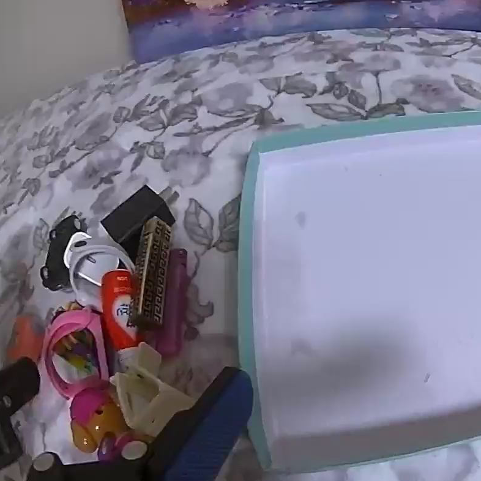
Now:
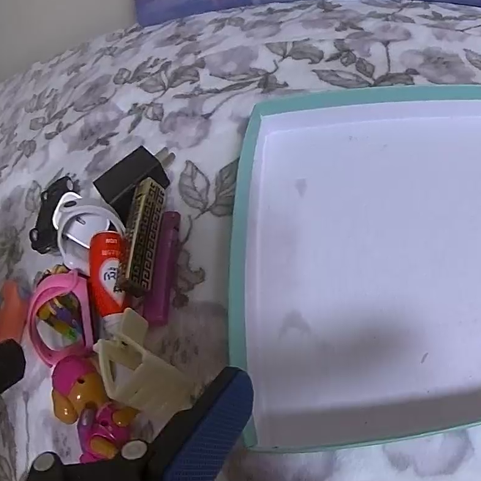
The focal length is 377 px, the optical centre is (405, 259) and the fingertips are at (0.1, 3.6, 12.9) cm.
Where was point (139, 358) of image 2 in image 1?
[155, 389]
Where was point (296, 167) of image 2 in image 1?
[296, 200]
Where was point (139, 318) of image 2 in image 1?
[153, 351]
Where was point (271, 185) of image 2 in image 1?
[272, 218]
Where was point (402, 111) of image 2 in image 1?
[395, 141]
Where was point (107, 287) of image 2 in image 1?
[120, 322]
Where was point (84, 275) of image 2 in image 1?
[98, 311]
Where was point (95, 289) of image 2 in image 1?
[109, 324]
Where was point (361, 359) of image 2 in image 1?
[367, 380]
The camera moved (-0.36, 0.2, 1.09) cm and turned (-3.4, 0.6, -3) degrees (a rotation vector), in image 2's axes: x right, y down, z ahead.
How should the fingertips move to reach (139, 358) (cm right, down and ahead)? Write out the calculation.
In image 1: (155, 389)
Lens distortion: too large to triangulate
Estimated depth ≈ 15.3 cm
Right of the camera ≈ -13.6 cm
Down from the camera ≈ 5.0 cm
From the fingertips = (right, down, depth) - fingertips = (-13.6, 5.0, 15.3) - (0.1, 3.6, 12.9) = (-13.7, 1.4, 2.4) cm
Would the fingertips close on that exact spot? no
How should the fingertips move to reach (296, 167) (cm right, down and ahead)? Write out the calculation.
In image 1: (296, 200)
Lens distortion: small
Corrected for the turn = (296, 200) rotated by (3.4, -0.6, 3) degrees = (294, 171)
Disparity in y = 171 - 167 = 4 px, too small to triangulate
Estimated depth ≈ 24.9 cm
Right of the camera ≈ -7.6 cm
Down from the camera ≈ -6.4 cm
From the fingertips = (right, down, depth) - fingertips = (-7.6, -6.4, 24.9) - (0.1, 3.6, 12.9) = (-7.7, -10.0, 12.0) cm
Would the fingertips close on that exact spot? no
